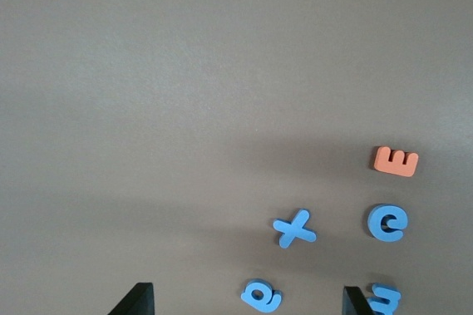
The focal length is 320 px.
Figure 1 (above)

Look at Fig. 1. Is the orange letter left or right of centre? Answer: right
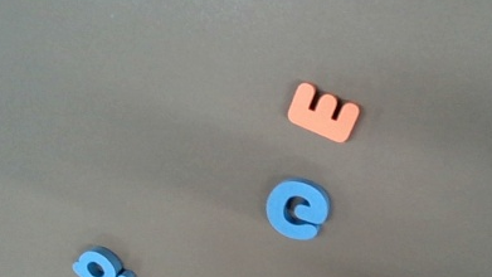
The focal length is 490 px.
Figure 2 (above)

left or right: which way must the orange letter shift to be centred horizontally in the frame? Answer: left
